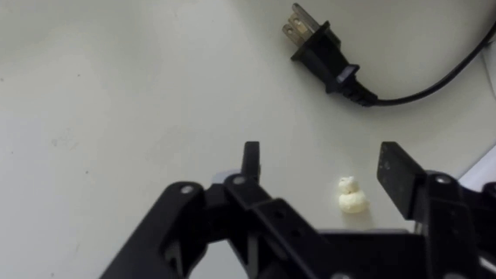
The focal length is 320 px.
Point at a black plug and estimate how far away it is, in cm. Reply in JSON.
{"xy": [317, 42], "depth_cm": 18.8}
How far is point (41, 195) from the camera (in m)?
0.180
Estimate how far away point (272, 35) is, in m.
0.209
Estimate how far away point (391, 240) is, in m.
0.092
